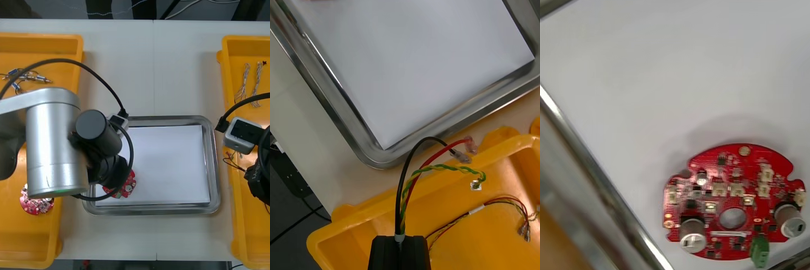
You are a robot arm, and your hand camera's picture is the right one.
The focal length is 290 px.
[request] How wide is the round red circuit board @ (x=733, y=204), for grasping purposes?
1: 0.122 m
2: 0.086 m
[reply] 2: 0.086 m
[request] Let me know the depth of the round red circuit board @ (x=733, y=204).
1: 0.627 m
2: 0.341 m
3: 0.185 m
[reply] 3: 0.185 m
